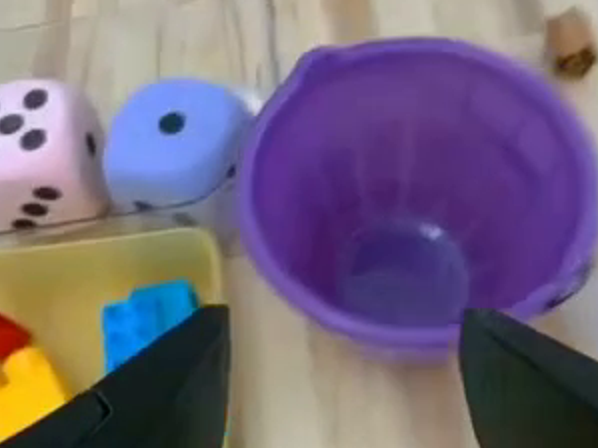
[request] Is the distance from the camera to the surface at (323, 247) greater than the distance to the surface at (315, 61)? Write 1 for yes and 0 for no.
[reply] 1
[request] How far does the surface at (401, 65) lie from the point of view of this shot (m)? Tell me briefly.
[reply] Maybe 0.343m.
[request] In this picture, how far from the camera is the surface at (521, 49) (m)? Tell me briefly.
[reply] Maybe 0.500m.
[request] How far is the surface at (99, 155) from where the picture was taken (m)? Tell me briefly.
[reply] Estimated at 0.445m.
